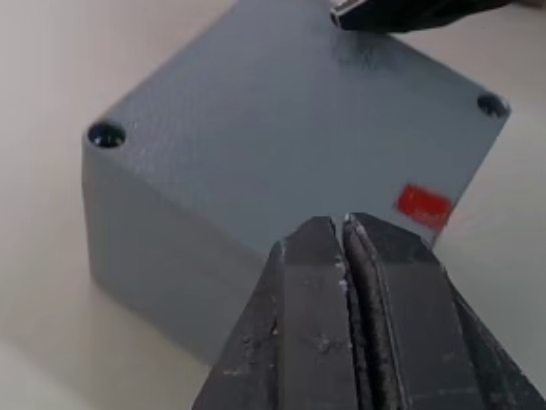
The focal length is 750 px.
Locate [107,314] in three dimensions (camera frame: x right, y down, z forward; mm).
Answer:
(-42, 28, 191)

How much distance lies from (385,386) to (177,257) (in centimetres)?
9.9

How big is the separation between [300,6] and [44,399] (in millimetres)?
112

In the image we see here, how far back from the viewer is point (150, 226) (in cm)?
15.7

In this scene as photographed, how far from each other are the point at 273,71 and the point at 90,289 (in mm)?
75

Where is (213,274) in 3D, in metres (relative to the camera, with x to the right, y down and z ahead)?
(-0.012, 0.014, 0.156)

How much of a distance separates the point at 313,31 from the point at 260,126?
3.3 cm

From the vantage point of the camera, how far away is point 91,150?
15.0cm

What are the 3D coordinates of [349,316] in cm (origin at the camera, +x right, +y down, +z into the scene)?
(0.7, 1.0, 7.1)

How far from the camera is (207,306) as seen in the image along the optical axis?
168 millimetres

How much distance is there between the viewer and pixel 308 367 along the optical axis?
0.07 meters

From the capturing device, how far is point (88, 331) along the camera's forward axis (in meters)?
0.19

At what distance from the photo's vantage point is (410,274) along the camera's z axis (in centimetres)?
7.6

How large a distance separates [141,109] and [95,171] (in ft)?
0.05

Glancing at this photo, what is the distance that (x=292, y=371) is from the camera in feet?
0.21

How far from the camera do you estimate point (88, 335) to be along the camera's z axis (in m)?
0.19

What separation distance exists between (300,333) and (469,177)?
10.2 centimetres

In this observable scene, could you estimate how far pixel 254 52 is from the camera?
0.563 feet
